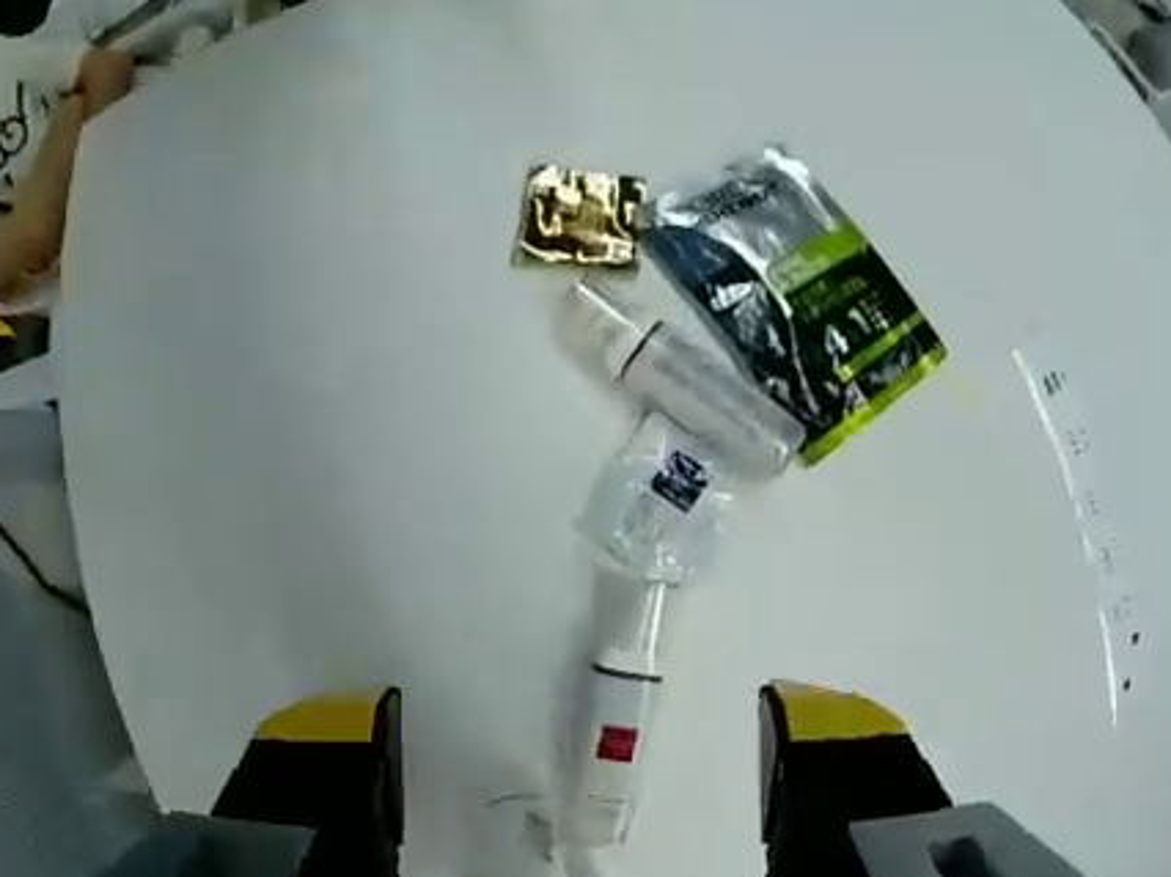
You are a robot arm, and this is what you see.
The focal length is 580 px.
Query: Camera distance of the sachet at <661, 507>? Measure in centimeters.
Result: 26.0 cm
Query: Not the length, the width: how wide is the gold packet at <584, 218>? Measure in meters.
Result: 0.061 m
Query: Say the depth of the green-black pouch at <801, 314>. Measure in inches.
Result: 11.0 in
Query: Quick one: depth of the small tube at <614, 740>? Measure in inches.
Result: 8.3 in
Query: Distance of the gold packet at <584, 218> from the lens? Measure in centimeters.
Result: 29.0 cm
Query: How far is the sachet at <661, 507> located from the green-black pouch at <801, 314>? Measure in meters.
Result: 0.124 m
